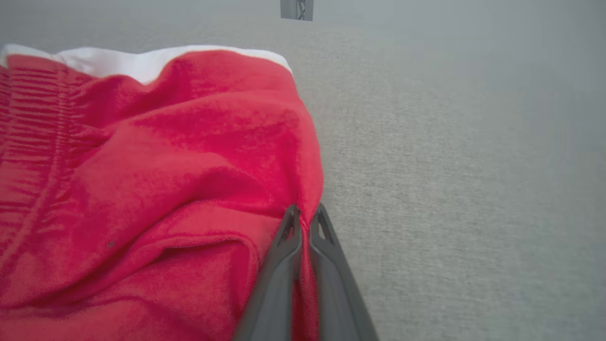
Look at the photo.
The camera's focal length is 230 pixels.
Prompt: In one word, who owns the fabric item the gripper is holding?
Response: Unknown

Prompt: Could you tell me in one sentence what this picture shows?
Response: A dark two-fingered gripper is pinching the edge of a bunched red fabric item with a white part along its top, against a plain grey surface.

Prompt: distance from the surface at (76, 162) to the red cloth at pixel (155, 180)? [centimetres] Leave out the unit.
Response: 5.4

Prompt: What distance is the surface at (522, 148) from the camera at? [centimetres] Leave out the unit.
Response: 14.8

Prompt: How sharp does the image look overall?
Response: Somewhat soft and hazy

Prompt: Tell me which of the red cloth at pixel (155, 180) and the surface at (225, 28) is more distant from the lens.
Response: surface at (225, 28)

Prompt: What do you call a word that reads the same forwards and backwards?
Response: A palindrome

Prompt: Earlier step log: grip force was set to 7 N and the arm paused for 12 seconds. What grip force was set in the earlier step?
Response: The grip force was set to 7 N.

